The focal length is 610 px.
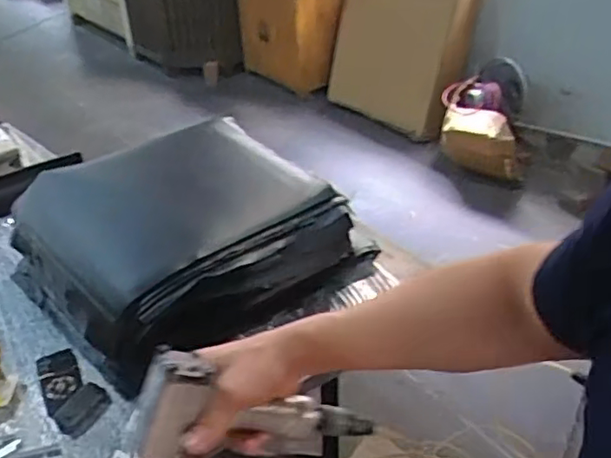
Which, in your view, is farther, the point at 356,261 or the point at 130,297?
the point at 356,261

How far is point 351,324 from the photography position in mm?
548

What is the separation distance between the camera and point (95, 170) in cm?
147.0

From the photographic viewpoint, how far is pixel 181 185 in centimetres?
130.2

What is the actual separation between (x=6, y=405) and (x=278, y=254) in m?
0.631

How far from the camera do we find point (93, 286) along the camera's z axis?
1.247 m

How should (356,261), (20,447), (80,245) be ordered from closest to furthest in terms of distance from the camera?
(20,447)
(80,245)
(356,261)

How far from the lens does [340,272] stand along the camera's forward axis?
1435 millimetres

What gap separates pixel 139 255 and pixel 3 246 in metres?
0.624

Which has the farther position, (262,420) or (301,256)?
(301,256)

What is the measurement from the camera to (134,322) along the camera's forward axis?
1103 mm

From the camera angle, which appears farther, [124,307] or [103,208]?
[103,208]

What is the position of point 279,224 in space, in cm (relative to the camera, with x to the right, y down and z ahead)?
(-5.5, -1.0, 128.9)

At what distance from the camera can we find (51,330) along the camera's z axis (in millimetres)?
1355

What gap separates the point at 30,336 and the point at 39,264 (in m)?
0.173

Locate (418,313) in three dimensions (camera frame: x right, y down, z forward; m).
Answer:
(0.098, 0.074, 0.536)

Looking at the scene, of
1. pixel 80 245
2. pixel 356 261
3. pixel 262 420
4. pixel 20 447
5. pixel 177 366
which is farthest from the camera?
pixel 356 261

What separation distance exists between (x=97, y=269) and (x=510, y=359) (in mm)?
932

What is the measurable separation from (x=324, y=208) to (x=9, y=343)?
2.507 ft

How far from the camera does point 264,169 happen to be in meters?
1.430

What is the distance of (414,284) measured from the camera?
0.543 metres

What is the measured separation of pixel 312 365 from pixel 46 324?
3.344ft

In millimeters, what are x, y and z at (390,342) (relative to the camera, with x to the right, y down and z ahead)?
(75, 100, 543)
